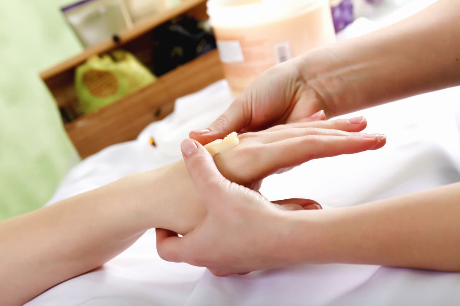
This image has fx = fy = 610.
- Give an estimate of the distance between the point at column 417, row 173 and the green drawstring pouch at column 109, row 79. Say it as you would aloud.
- fifty-nine centimetres
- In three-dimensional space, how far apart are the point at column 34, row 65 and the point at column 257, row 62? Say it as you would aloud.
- fifty-seven centimetres
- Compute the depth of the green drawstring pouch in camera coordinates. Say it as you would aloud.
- ninety-eight centimetres
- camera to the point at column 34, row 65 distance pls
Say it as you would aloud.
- one hundred fifteen centimetres
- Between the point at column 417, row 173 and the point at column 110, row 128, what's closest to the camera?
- the point at column 417, row 173
